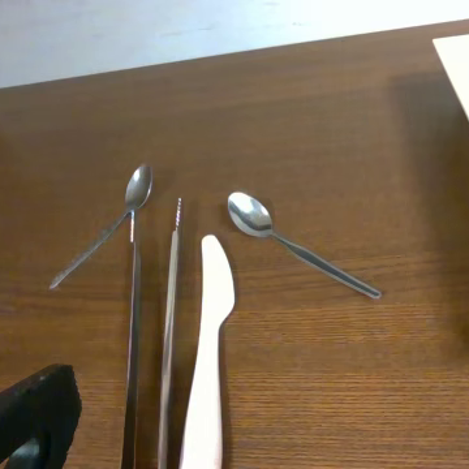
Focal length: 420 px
If the gripper were lined up over the small spoon at x=140, y=184 but meant to reach the utensil at x=249, y=214, which way should it shift in the image, left or right?
a: right
b: left
a
Suppose wrapping paper unrolled sideways across the frame reached the small spoon at x=140, y=184 first and the utensil at x=249, y=214 second. Which edge, left or right, did it start at?
a: right
b: left
b
